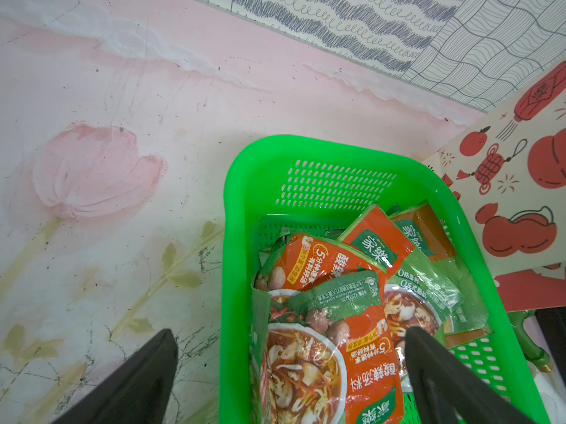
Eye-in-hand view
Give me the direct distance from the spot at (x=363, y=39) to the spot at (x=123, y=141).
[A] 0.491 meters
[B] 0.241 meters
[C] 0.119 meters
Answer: A
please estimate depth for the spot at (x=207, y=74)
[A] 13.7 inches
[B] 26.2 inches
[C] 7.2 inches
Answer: A
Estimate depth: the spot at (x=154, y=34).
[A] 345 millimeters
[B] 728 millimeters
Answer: A
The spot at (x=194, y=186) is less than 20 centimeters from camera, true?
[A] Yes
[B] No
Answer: B
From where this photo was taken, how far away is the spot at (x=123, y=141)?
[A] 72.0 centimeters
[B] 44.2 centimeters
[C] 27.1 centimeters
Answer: C
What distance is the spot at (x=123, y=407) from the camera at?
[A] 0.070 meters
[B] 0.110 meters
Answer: A
